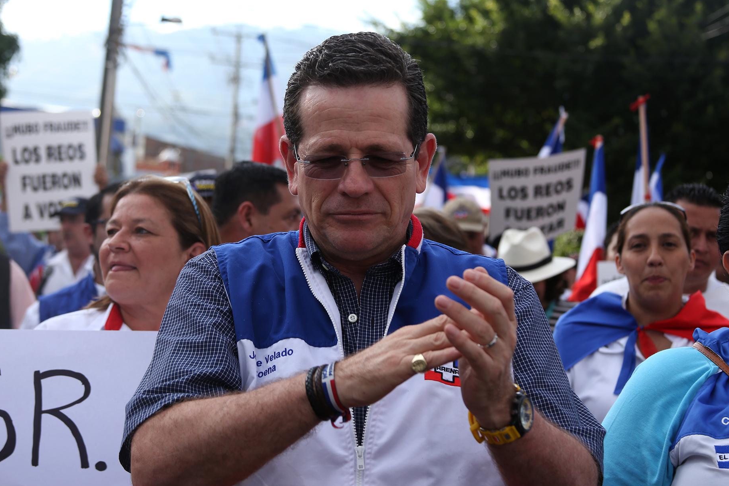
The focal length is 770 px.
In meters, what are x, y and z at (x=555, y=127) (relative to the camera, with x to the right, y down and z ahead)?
(2.49, -1.50, 9.98)

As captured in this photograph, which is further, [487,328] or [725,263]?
[725,263]

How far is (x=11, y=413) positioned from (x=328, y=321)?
5.29 ft

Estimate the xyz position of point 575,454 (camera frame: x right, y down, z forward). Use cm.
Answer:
(49, 50, 180)

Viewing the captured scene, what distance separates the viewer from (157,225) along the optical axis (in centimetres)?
335

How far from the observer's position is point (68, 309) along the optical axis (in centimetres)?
465

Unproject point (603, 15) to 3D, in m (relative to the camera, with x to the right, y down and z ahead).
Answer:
(5.84, -5.56, 18.72)

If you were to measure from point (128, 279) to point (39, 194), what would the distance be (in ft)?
17.4

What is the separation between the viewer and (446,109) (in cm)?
2207

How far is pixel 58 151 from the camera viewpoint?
8.11 meters

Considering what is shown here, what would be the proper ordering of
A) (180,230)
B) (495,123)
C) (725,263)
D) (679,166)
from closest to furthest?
(725,263), (180,230), (679,166), (495,123)

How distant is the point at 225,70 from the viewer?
5565 centimetres

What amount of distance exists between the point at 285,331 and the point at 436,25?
21172 mm

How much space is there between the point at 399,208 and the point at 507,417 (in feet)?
2.18

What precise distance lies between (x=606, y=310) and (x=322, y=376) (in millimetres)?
2681

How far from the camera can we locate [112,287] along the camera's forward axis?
3255mm

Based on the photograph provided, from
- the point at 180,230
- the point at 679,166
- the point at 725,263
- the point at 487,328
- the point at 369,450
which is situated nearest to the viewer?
the point at 487,328

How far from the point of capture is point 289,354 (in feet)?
6.26

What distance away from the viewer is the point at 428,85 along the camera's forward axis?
21802mm

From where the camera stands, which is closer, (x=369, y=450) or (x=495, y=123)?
(x=369, y=450)

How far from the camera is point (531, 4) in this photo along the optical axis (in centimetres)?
2040

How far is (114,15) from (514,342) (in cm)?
1597

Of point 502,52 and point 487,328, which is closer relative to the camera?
point 487,328
